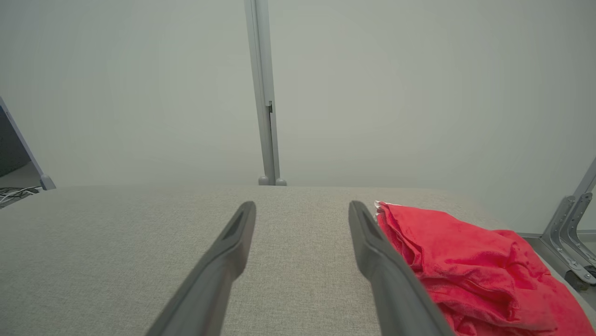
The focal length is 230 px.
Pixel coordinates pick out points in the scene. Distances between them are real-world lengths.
- Q: distance between the point at (531, 129) and the point at (474, 262)?
- About 70.5 centimetres
- Could you estimate how far the point at (368, 42) is from the camera?
- About 60.1 centimetres
- How far does the camera sit from the point at (131, 132)?
- About 81.5 centimetres
- Quick one: the point at (122, 134) or the point at (287, 99), which is farther out from the camera?
- The point at (122, 134)
- Estimate how far from the lens the point at (379, 119) is.
- About 69.0 centimetres
- Depth estimate for the point at (531, 129), please.
- About 64.9 centimetres
